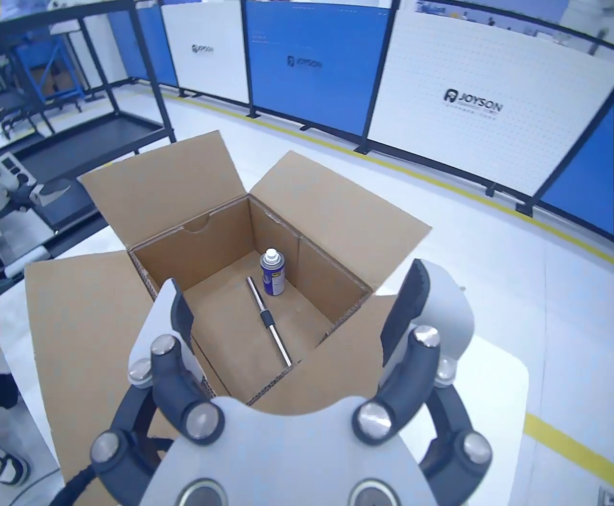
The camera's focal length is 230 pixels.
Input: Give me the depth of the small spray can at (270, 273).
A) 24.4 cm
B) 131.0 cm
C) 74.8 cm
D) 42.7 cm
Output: D
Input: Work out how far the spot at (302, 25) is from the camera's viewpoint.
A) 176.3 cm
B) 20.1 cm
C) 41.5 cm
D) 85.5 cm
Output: A
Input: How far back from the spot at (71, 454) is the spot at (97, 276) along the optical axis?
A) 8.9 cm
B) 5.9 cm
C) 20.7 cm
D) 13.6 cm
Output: D
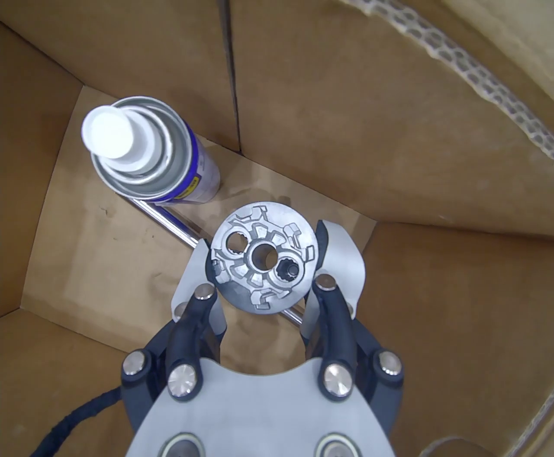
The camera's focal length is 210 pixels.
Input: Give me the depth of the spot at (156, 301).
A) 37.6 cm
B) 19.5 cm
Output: B
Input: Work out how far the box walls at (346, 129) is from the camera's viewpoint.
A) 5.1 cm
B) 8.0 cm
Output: B
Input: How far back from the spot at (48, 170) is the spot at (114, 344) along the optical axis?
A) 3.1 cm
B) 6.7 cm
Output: A
